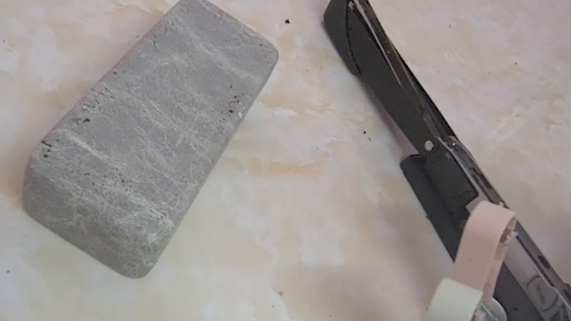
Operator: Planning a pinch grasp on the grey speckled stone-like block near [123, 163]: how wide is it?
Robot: 6.4 centimetres
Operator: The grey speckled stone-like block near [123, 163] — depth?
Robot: 22.2 centimetres
